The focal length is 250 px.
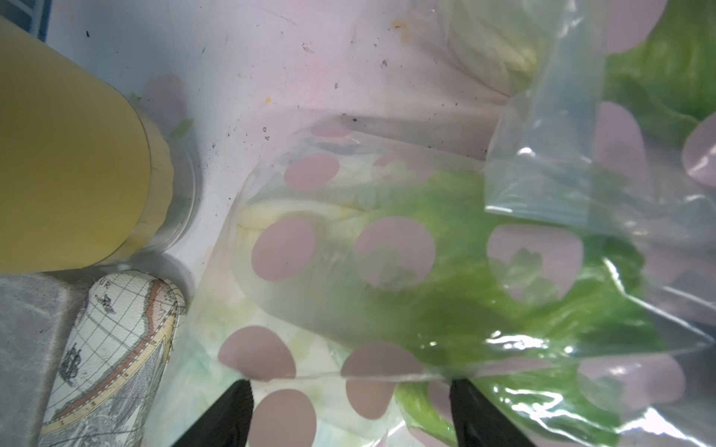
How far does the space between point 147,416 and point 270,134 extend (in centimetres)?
20.3

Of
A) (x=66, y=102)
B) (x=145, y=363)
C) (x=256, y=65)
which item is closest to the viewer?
(x=66, y=102)

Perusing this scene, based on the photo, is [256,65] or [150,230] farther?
[256,65]

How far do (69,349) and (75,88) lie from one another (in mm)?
150

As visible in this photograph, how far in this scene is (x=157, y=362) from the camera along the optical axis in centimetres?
16.8

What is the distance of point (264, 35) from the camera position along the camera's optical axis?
186mm

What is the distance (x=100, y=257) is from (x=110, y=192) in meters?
0.04

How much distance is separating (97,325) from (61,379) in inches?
1.60

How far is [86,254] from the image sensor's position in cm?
13.5

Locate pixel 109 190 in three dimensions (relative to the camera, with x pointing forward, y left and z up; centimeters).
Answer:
(12.6, 12.1, 2.4)

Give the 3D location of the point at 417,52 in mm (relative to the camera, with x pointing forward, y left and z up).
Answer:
(175, -47, 122)

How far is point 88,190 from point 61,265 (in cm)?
5.0

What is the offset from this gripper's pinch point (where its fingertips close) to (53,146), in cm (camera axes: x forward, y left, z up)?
(0.6, 12.0, 8.6)

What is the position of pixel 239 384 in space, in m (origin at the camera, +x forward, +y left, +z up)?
(0.088, 0.039, -0.048)

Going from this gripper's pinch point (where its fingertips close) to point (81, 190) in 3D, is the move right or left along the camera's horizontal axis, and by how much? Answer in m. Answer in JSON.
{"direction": "left", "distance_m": 0.123}

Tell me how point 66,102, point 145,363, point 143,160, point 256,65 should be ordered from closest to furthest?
1. point 66,102
2. point 143,160
3. point 145,363
4. point 256,65

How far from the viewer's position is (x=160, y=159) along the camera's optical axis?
0.509 ft

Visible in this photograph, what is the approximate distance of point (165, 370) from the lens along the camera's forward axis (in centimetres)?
17.6

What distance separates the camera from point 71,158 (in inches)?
4.24

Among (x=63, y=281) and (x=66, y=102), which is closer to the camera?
(x=66, y=102)

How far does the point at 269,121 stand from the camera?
0.609 ft

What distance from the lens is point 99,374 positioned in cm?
15.9

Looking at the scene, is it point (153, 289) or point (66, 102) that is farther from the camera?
point (153, 289)

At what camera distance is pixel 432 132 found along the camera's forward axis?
174 mm

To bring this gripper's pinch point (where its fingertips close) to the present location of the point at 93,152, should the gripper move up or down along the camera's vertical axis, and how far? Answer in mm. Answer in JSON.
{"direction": "up", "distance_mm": 89}

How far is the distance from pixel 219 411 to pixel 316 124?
0.17 m

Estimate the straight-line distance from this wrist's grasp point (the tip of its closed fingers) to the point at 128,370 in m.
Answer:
0.16
